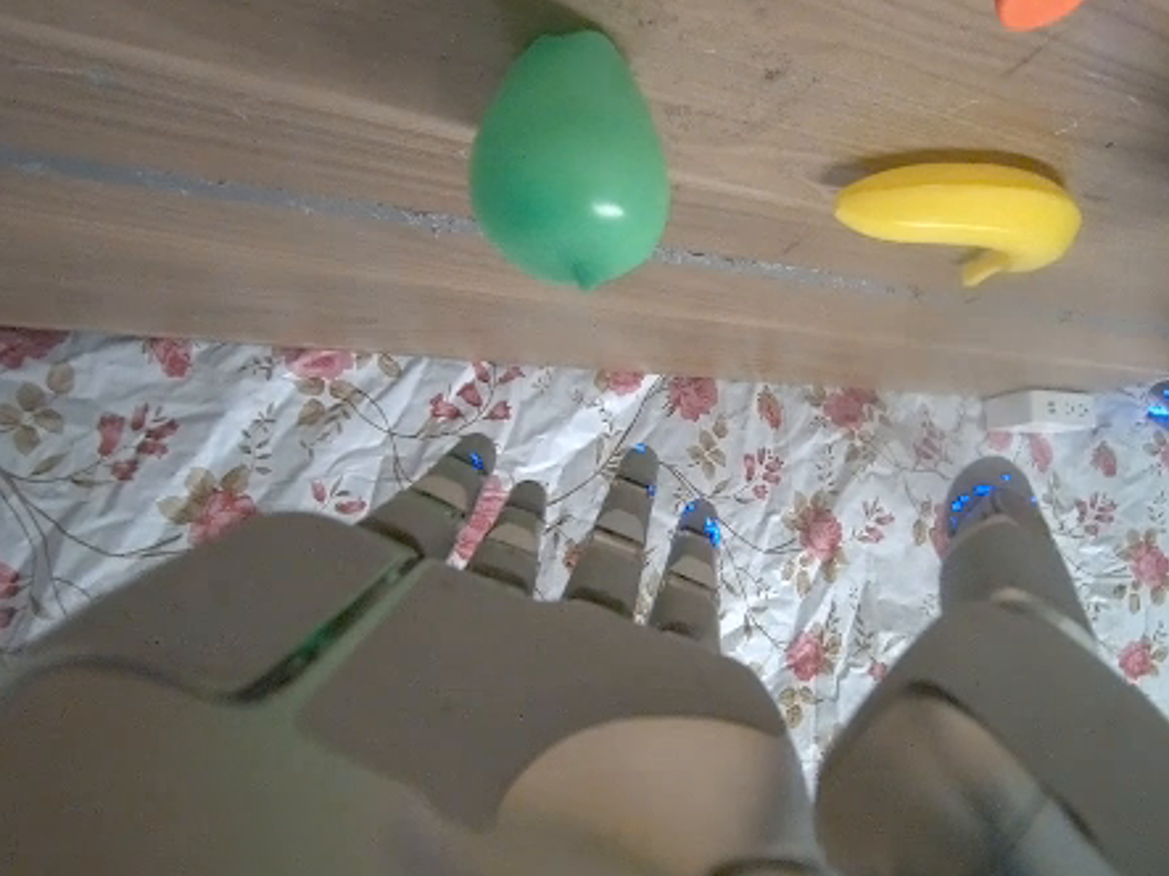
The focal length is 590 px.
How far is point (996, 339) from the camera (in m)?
0.571
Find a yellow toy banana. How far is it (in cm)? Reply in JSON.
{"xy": [988, 207], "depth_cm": 28.6}
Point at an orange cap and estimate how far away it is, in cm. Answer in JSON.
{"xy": [1030, 9], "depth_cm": 17.5}
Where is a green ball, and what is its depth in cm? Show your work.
Pixel: (566, 156)
Opposite edges: (474, 193), (654, 133)
Size in the image = √((654 - 474)² + (193 - 133)²) = 190 px
Actual size ≈ 6.4 cm
Depth = focal length · actual size / size in the image = 590 · 6.4 / 190 = 19.9 cm
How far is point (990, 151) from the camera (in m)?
0.285
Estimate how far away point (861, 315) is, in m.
0.498
